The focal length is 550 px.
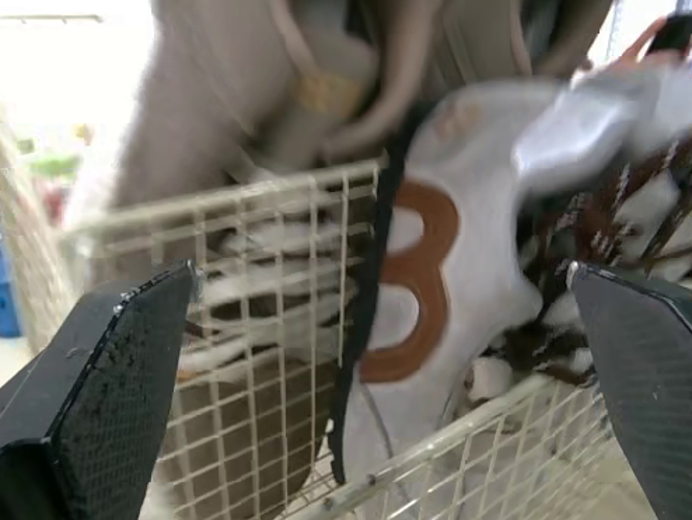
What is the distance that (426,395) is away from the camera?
167 millimetres

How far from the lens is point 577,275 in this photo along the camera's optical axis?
104mm

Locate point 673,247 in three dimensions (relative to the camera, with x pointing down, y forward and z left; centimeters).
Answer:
(-0.4, 19.0, -11.2)

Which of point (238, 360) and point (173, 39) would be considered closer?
point (173, 39)

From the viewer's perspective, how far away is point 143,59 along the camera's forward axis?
0.144 metres

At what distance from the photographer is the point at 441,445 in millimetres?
145

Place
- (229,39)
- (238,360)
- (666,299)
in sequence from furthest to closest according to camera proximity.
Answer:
1. (238,360)
2. (229,39)
3. (666,299)

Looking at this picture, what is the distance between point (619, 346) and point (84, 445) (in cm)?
7.8

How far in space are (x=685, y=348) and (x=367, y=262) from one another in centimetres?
11.9

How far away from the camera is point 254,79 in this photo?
0.142 metres

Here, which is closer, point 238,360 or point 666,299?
point 666,299

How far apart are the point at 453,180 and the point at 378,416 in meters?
0.078

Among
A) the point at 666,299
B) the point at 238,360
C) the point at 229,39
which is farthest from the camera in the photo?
the point at 238,360

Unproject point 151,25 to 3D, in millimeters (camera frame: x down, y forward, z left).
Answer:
(-61, 141, 51)

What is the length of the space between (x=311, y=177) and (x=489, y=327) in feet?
0.226

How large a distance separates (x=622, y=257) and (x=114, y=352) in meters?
0.155

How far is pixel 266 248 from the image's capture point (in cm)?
17.6

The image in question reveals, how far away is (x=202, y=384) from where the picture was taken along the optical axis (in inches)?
7.62

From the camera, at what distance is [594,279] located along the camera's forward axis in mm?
97

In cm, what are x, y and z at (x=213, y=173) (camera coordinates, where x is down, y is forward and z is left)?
(-2.5, 15.9, 3.8)

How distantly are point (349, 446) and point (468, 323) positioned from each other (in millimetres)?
68

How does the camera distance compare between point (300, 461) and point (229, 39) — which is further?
point (300, 461)

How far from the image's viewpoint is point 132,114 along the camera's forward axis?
14.9cm
